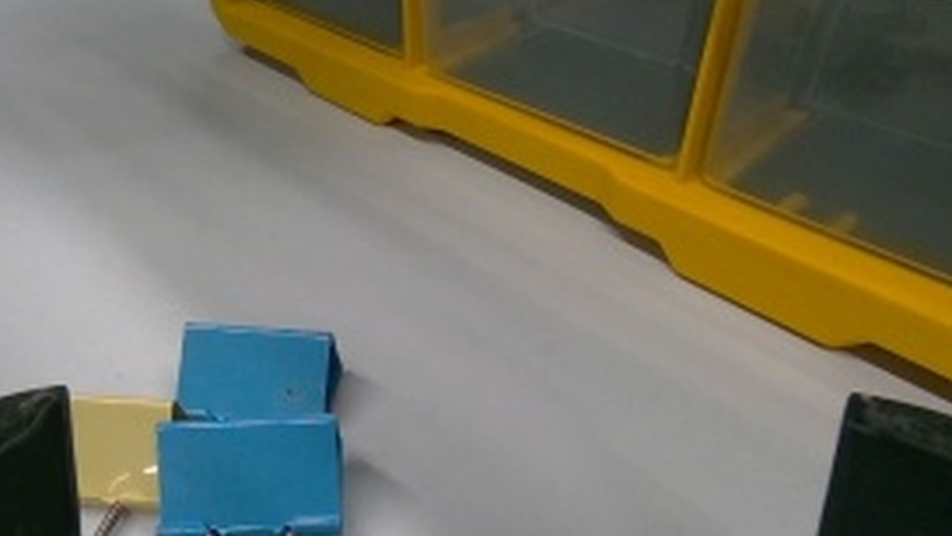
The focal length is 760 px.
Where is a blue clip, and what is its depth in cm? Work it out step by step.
Pixel: (260, 373)
Opposite edges: (181, 369), (338, 379)
Apparent span = sqrt((338 - 181)^2 + (379 - 369)^2) = 157 px
True span: about 4.2 cm
Distance = focal length * true span / apparent span = 760 * 4.2 / 157 = 20.3 cm
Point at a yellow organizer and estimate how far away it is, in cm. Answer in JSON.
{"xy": [817, 99], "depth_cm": 19.0}
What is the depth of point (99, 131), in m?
0.340
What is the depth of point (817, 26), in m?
0.181
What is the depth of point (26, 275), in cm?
26.7
